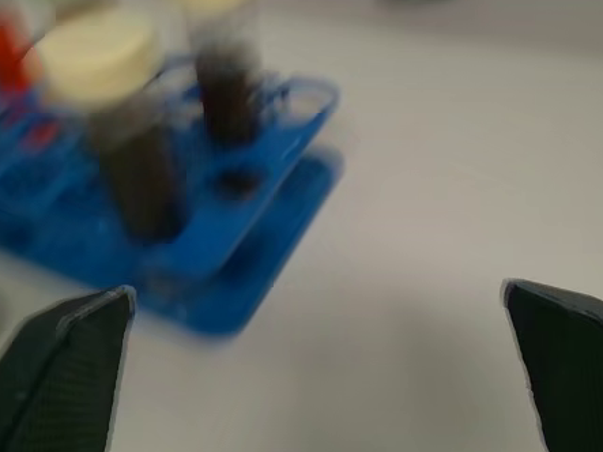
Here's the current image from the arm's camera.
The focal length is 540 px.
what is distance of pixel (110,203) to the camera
193 mm
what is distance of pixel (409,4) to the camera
438 mm
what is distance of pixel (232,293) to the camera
232 mm
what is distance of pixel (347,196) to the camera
276 mm
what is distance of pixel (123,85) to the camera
158 mm
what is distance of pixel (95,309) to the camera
80 mm
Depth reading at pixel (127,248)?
203 mm
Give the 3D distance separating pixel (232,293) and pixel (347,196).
82 mm
